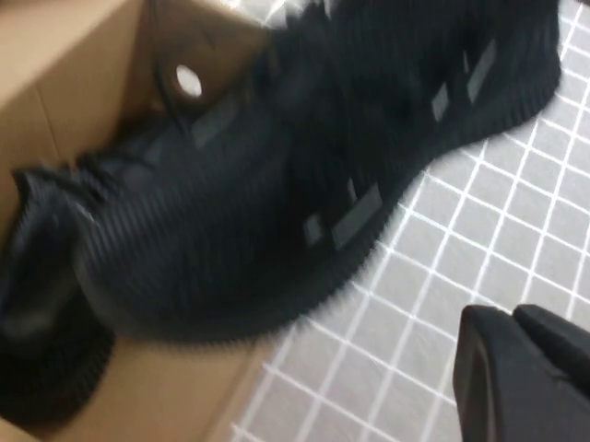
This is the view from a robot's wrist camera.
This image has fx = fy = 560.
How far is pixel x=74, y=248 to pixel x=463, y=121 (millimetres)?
253 millimetres
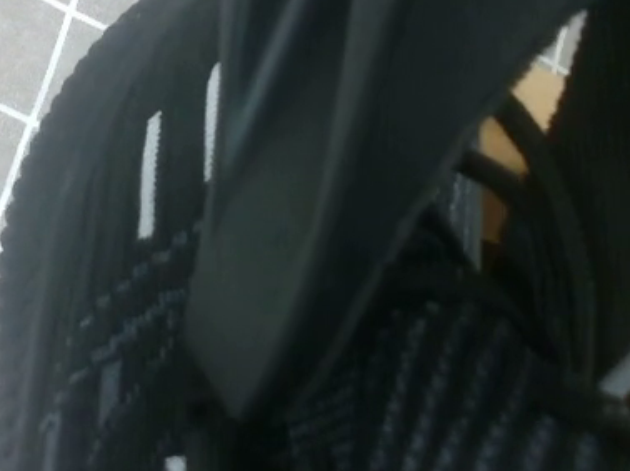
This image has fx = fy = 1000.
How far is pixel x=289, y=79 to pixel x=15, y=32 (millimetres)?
306 millimetres
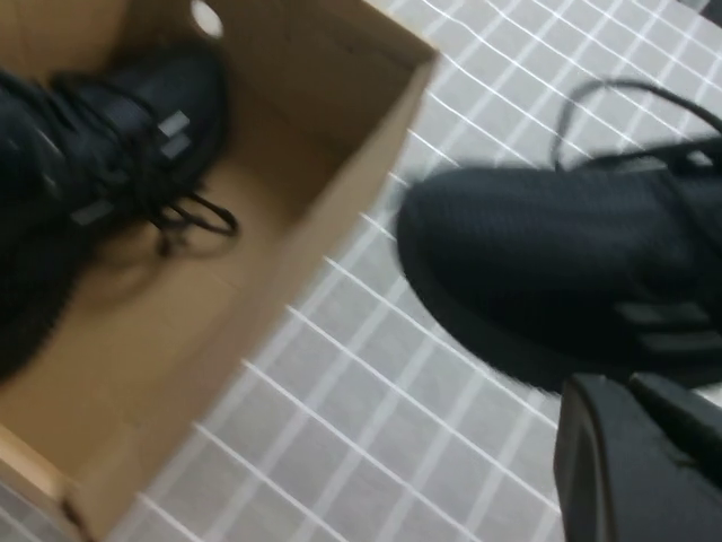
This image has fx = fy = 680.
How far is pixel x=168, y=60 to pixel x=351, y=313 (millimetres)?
209 millimetres
